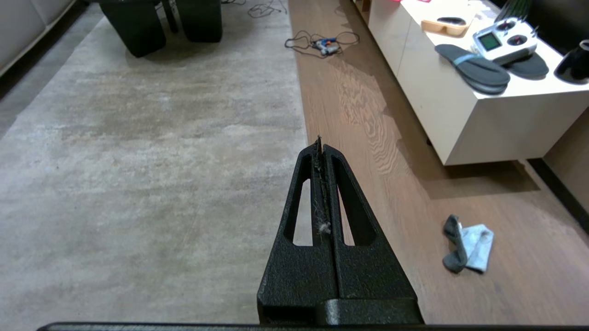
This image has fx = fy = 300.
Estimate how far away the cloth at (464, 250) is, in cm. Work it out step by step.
Real size ≈ 14.5 cm
Edge pixels: (460, 271), (470, 226)
Size in pixels = √((470 − 460)² + (271 − 226)²) = 46 px
Depth = focal length × real size ÷ size in pixels = 300 × 14.5 ÷ 46 = 94.6 cm
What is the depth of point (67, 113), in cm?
148.4
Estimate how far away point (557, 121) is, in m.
0.95
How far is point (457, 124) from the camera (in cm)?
95.6
